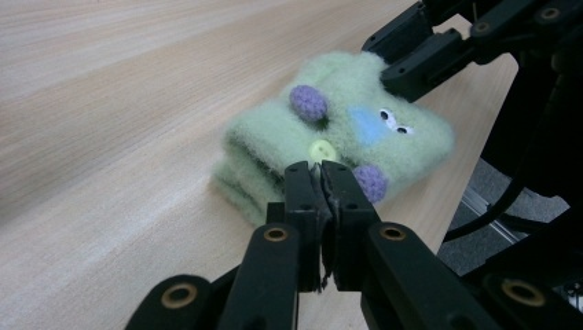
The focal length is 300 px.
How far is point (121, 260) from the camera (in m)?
0.108
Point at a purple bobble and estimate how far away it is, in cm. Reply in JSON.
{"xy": [307, 99], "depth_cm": 12.1}
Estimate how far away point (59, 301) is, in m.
0.096
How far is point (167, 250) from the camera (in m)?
0.115
